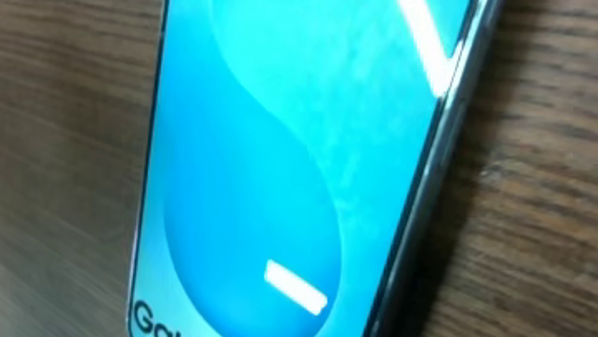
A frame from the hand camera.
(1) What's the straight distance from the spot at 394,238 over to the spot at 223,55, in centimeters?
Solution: roughly 4.9 centimeters
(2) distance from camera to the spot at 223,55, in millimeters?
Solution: roughly 106 millimeters
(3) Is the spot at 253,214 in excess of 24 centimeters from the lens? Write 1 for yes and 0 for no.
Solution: 0
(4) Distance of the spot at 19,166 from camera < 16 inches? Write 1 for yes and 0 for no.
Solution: 1
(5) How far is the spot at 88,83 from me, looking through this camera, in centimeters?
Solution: roughly 15.3 centimeters
